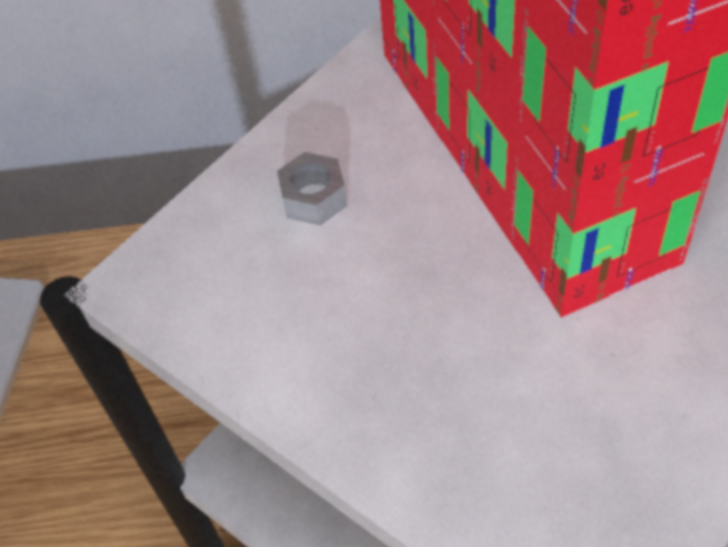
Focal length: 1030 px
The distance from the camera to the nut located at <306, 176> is 0.44 meters.
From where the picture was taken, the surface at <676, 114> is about 0.32 meters away.
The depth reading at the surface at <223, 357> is 0.39 meters.
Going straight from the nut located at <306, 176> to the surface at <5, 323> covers 0.49 meters.
